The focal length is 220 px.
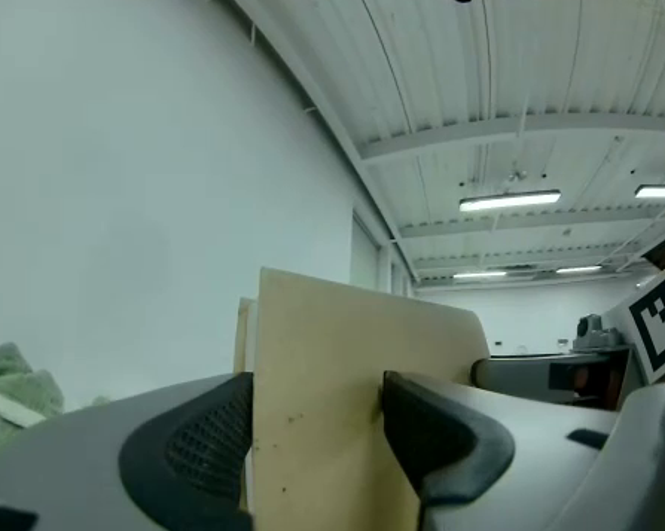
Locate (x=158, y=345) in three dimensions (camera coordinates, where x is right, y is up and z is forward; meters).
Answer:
(-0.563, -0.264, 0.592)

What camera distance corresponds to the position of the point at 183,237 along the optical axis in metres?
0.71

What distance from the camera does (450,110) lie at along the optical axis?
1.58 m

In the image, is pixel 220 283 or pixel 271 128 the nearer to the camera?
pixel 220 283

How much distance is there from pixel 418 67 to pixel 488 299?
5200 mm

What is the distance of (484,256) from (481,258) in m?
0.19

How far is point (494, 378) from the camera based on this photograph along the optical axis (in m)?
0.14

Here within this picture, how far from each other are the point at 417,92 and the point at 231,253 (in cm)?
182.6

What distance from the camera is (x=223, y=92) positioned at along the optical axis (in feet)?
2.85

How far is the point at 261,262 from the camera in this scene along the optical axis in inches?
42.09

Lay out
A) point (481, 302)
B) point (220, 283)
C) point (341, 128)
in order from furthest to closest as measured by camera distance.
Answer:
point (481, 302) > point (341, 128) > point (220, 283)

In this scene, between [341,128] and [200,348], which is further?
[341,128]

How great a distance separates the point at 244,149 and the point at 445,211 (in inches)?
116.80

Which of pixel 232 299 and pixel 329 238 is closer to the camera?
pixel 232 299

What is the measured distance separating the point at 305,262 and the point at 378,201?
1.62 m

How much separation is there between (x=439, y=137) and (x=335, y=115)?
939 mm

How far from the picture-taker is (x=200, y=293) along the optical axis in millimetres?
759

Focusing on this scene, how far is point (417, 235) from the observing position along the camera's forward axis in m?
3.58

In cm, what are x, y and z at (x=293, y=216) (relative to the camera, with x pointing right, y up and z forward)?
(-23.7, 30.4, 134.9)

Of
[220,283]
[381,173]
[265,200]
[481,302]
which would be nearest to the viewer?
[220,283]

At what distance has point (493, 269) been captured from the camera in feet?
14.40

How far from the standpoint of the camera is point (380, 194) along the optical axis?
2528 millimetres

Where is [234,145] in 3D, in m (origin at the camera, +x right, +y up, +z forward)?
(-0.464, 0.578, 0.940)
